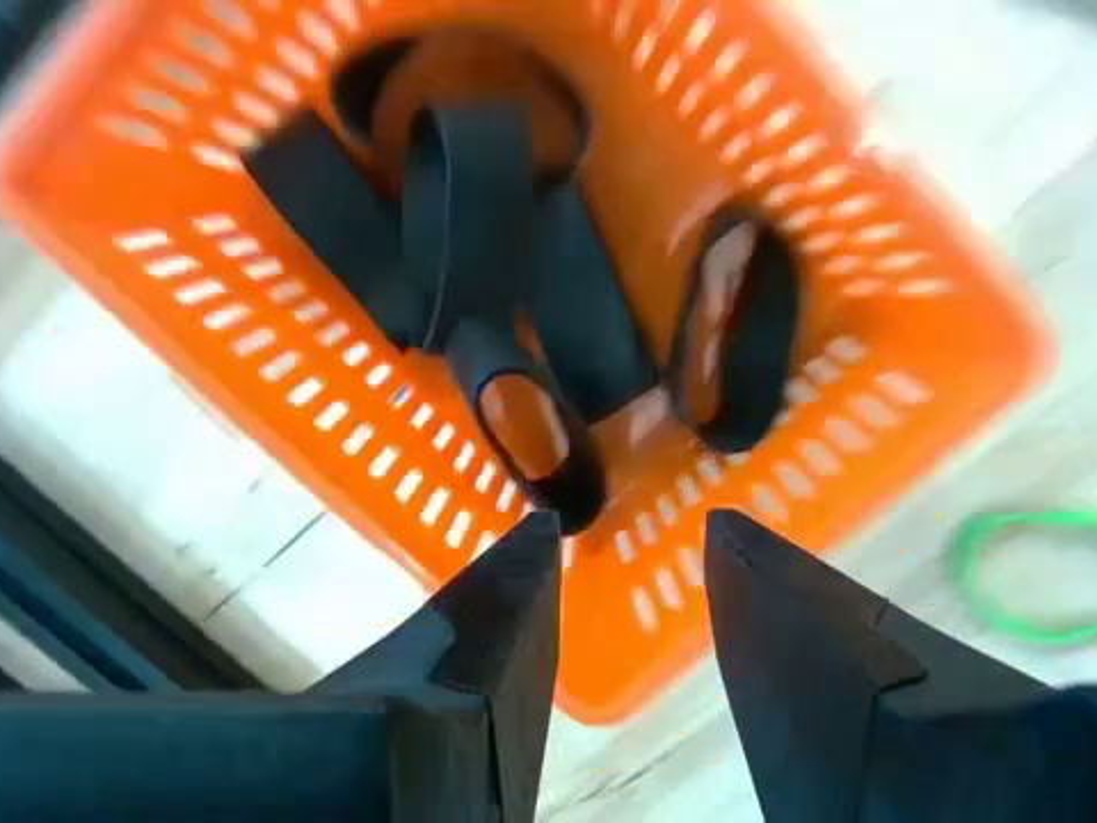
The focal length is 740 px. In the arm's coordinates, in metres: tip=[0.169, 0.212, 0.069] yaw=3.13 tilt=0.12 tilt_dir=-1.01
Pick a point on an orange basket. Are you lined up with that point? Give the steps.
Orange basket: pixel (798, 300)
Going straight down, the gripper lands at: (637, 419)
Error right in the picture ≈ 0.036 m
Error up in the picture ≈ 0.030 m
Picture right, in the arm's axes = (cos(yaw), sin(yaw)) = (cos(3.13), sin(3.13)) = (-1.000, 0.012)
Picture up, in the arm's axes = (-sin(yaw), cos(yaw)) = (-0.012, -1.000)
Move = error right × picture right + error up × picture up = 0.036 × (-1.000, 0.012) + 0.030 × (-0.012, -1.000) = (-0.036, -0.030) m
New position = tip + move = (0.169, 0.212) + (-0.036, -0.030) = (0.133, 0.182) m
Length of the move = √((-0.036)² + (-0.030)²) = 0.047 m
Lined up (within 0.02 m)? 0.047 ≥ 0.02, so no
